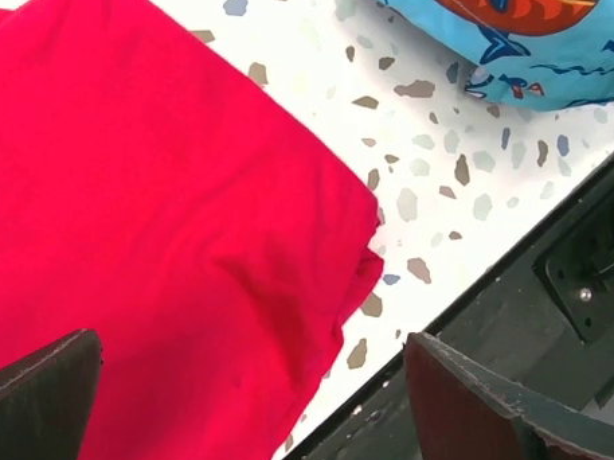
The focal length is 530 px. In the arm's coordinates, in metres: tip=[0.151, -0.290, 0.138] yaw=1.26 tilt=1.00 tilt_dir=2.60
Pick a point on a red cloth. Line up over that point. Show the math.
Red cloth: pixel (61, 166)
Where the gripper would land: (182, 332)
Gap right in the image ≈ -0.058 m
Gap up in the image ≈ 0.076 m
Image right, in the arm's axes = (cos(yaw), sin(yaw)) = (cos(1.26), sin(1.26)) = (0.306, 0.952)
Image up, in the arm's axes = (-sin(yaw), cos(yaw)) = (-0.952, 0.306)
Move = gap right × image right + gap up × image up = -0.058 × (0.306, 0.952) + 0.076 × (-0.952, 0.306) = (-0.090, -0.032) m
Target = tip + move = (0.151, -0.290) + (-0.090, -0.032) = (0.061, -0.322) m
Distance to move = √((-0.090)² + (-0.032)²) = 0.096 m
Lined up already (within 0.02 m)? 0.096 ≥ 0.02, so no
